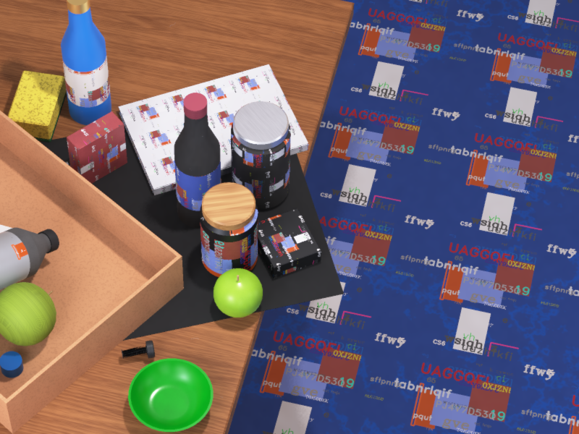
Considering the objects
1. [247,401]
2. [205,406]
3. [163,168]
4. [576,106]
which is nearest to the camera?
[205,406]

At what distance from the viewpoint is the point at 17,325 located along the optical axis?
222.6cm

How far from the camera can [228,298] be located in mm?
2277

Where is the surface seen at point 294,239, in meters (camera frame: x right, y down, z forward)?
(0.006, 0.030, 2.362)

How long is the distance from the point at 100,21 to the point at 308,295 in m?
0.568

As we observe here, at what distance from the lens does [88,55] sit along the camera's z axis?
2.389 metres

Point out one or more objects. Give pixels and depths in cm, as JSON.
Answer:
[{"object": "box", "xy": [98, 147], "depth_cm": 239.4}]

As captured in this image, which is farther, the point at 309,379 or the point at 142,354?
the point at 309,379

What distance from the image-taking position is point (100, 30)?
2609 millimetres

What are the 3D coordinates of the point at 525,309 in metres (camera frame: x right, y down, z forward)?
(0.411, 0.161, 3.107)

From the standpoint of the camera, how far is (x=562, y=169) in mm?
3290

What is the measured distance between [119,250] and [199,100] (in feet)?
0.863

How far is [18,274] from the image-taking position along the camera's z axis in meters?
2.265

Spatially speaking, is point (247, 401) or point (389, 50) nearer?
point (247, 401)

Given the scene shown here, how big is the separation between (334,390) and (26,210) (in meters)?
0.794

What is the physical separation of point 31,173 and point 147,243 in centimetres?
22.9

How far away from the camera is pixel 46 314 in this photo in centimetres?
223.9

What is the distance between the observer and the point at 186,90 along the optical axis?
2.525m
